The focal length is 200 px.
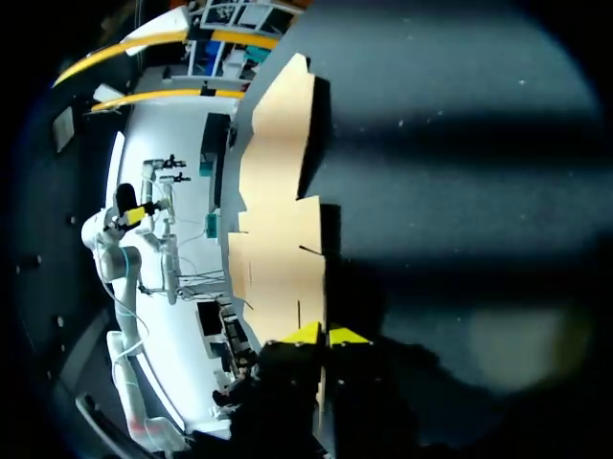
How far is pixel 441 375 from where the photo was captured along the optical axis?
0.214 ft

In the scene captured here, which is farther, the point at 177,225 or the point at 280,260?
the point at 177,225

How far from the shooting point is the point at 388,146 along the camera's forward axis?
0.090 m

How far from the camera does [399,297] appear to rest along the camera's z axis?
3.56 inches

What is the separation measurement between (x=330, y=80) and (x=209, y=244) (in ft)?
10.204

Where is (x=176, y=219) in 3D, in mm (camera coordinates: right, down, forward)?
(-2139, -394, 2410)

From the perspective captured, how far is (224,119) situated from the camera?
1.089m

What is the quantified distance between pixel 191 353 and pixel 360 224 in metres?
3.969

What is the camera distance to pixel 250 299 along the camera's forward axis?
30.5cm

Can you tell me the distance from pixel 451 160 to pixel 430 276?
5.0cm

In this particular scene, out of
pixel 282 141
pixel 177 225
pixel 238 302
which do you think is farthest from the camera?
pixel 177 225

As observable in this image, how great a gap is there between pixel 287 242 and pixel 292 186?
48 mm

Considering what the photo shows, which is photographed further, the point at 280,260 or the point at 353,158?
the point at 280,260

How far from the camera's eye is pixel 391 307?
0.311ft

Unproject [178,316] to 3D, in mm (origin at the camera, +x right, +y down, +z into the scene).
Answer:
(-2332, 1170, 2542)

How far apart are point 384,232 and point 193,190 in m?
3.182

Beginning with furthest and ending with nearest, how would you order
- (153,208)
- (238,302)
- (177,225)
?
1. (177,225)
2. (238,302)
3. (153,208)

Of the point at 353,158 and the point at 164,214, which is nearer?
the point at 353,158

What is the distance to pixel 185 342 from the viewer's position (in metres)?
2.599

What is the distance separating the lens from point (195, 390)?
266.2 centimetres

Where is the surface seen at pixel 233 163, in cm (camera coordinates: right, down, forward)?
(-24.9, -23.7, 49.9)

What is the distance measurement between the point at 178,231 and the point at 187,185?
2.341 feet

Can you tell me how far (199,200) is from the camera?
2.561 metres
